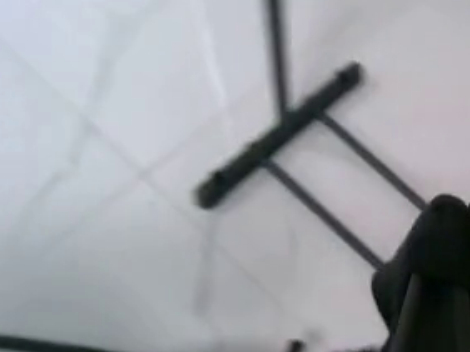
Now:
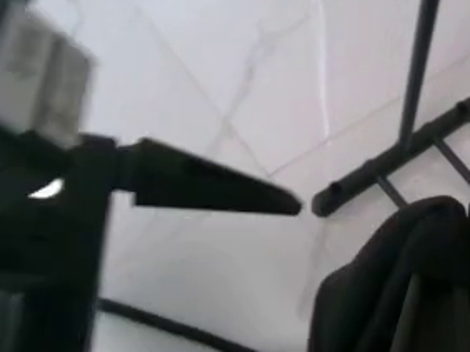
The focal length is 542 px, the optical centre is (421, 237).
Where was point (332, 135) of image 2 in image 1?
[207, 122]
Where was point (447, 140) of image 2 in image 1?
[330, 112]
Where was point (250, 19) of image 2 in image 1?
[98, 5]
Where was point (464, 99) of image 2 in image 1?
[341, 67]
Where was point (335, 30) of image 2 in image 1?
[196, 9]
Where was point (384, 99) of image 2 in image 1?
[258, 77]
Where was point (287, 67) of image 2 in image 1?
[147, 54]
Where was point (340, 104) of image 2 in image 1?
[212, 87]
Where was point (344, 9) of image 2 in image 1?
out of view
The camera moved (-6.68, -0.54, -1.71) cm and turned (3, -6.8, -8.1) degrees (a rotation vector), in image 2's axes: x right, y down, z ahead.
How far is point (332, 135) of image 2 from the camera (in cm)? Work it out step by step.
Same point in image 1: (207, 122)
Lens distortion: small
Corrected for the turn = (207, 122) rotated by (-3, 6.8, 8.1) degrees = (295, 132)
Disparity in x = 295 - 332 = -37 px
Pixels from centre = 295 - 421 = -126 px
Depth = (focal length · move right - pixels from centre · move ahead) / disparity = (542 · (-6.68) - (-126) · (-1.71)) / (-37) = (-3620.56 - 215.46) / (-37) = -3836.02 / (-37) = 103.7 cm
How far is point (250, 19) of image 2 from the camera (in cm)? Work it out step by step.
Same point in image 1: (98, 5)
Lens distortion: too large to triangulate
Estimated depth ≈ 108.1 cm
